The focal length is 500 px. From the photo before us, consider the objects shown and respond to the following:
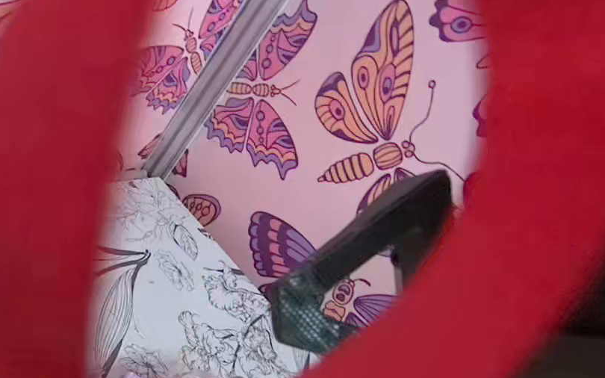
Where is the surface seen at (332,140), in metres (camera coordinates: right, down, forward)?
(0.029, -0.057, 0.728)

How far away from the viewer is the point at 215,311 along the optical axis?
0.610 m

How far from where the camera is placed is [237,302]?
658 mm

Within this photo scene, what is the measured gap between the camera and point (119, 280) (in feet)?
1.697

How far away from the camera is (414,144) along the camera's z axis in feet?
2.290

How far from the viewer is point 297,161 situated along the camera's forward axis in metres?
0.745

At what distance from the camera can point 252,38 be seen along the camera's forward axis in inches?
29.42

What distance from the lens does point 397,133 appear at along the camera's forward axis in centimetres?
70.3

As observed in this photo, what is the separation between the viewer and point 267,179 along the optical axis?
760 millimetres

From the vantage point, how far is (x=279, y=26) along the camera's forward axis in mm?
744
